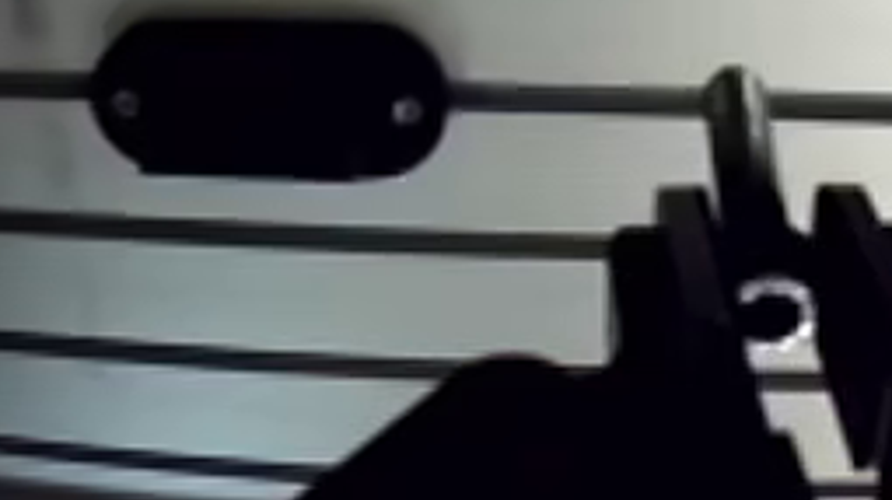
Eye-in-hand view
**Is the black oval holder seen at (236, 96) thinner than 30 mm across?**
no

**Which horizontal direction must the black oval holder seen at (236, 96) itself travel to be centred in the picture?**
right

